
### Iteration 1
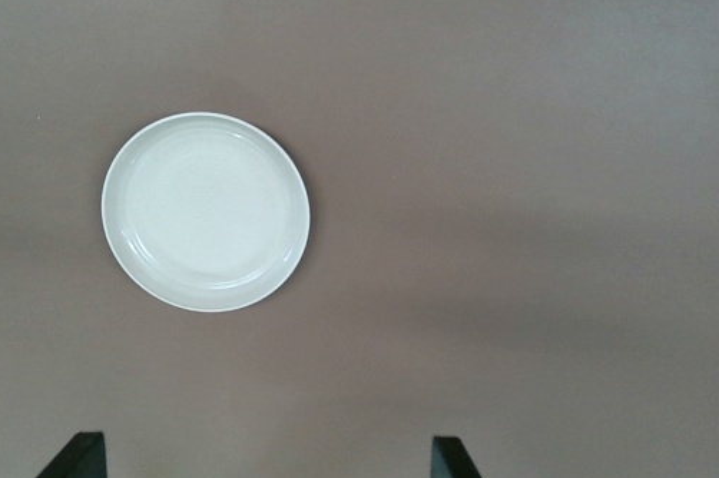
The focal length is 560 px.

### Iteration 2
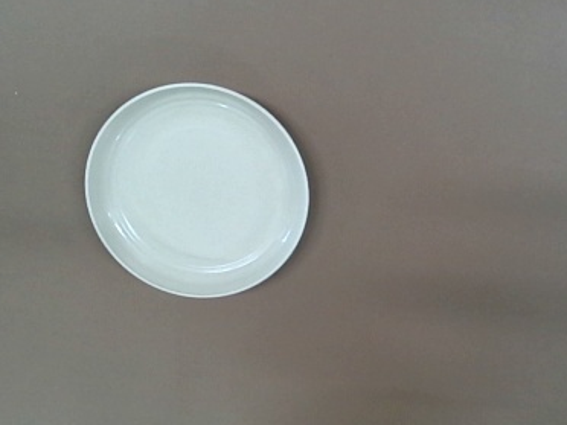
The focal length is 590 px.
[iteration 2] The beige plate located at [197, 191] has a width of 20 centimeters.
